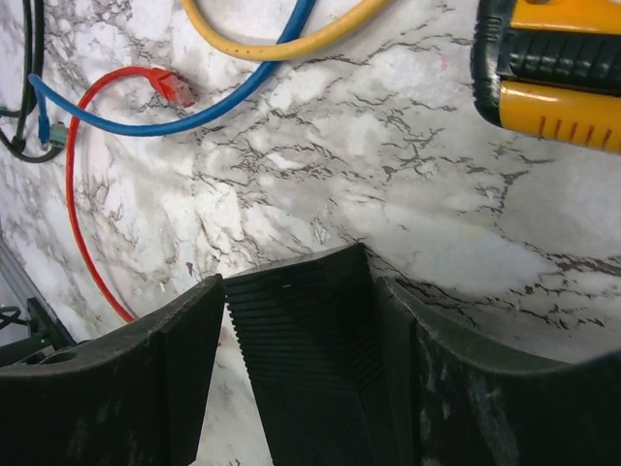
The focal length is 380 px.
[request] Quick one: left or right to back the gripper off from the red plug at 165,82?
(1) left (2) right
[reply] (2)
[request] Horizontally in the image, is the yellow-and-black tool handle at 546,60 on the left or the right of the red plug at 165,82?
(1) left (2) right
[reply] (2)
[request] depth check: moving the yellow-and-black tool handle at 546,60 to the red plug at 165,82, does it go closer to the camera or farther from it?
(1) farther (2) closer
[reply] (1)
